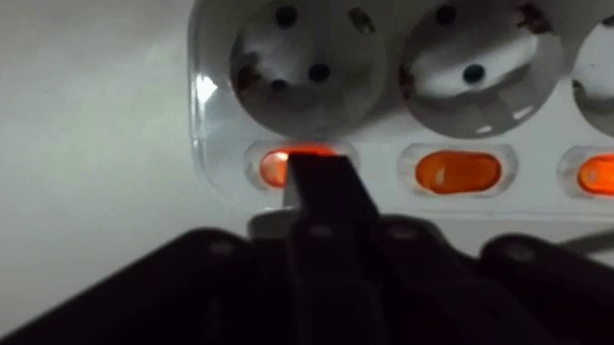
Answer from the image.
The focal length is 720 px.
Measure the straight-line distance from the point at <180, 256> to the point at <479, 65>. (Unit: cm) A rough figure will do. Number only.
12
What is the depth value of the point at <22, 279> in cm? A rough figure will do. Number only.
25
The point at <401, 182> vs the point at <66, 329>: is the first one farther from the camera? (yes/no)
Yes.
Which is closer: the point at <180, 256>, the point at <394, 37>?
point at <180, 256>
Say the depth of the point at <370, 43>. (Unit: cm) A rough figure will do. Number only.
19
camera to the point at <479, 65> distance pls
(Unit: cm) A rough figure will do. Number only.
20
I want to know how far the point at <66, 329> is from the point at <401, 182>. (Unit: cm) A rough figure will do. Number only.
12
